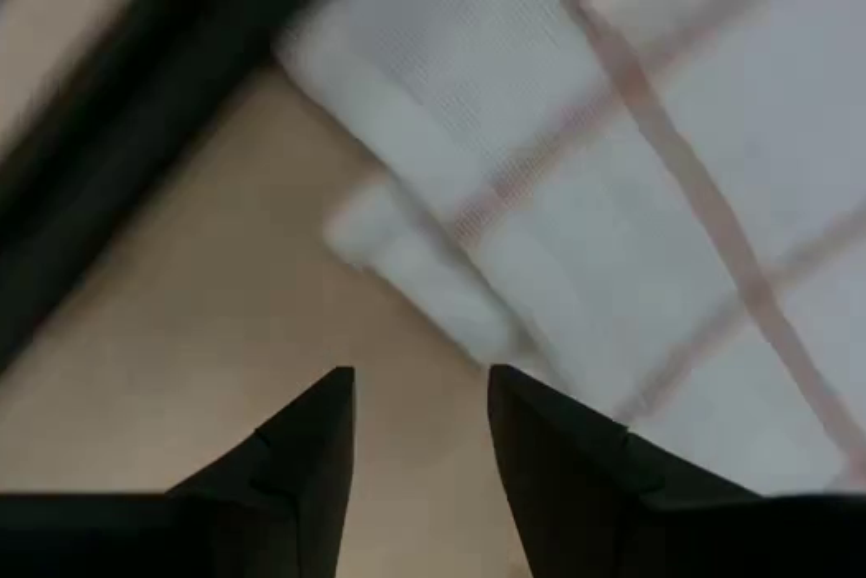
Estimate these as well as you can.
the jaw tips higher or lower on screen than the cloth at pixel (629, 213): lower
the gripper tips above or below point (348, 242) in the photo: below
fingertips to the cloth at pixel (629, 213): 5.0 centimeters to the right, 3.2 centimeters up, 3.1 centimeters forward
